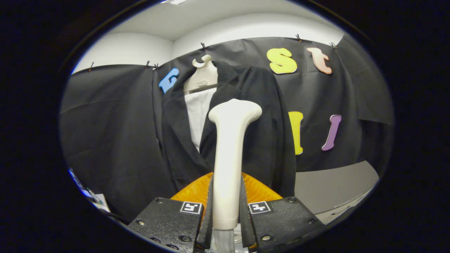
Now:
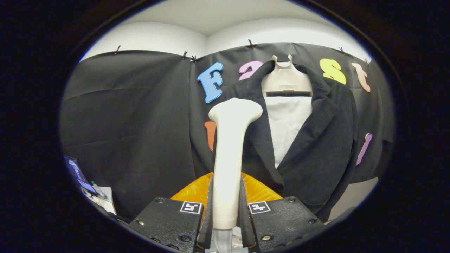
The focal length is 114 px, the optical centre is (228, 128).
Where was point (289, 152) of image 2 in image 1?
[203, 135]
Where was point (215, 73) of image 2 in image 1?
[172, 78]
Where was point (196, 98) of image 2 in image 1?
[159, 103]
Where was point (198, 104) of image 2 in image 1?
[160, 109]
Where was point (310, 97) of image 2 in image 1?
[216, 88]
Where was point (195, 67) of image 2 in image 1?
[158, 75]
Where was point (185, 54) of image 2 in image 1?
[147, 64]
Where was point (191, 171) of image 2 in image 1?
[164, 172]
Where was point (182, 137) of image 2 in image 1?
[151, 140]
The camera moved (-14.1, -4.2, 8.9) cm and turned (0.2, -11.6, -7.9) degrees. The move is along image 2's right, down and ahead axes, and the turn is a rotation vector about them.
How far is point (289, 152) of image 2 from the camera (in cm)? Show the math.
Match in image 1: (203, 135)
Lens distortion: too large to triangulate
Depth ≈ 21.6 cm
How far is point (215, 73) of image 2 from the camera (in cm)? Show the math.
Match in image 1: (172, 78)
Lens distortion: too large to triangulate
Depth ≈ 81.8 cm
